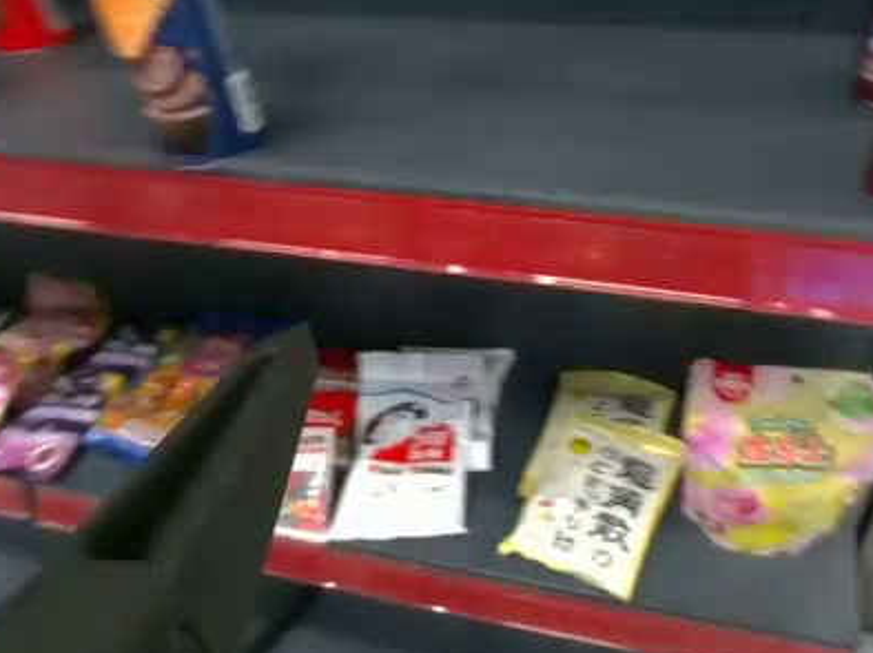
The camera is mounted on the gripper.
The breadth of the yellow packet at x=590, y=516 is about 4.6 in.
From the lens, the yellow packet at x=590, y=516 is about 28.7 in away.
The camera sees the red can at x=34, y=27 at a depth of 24.1 in.
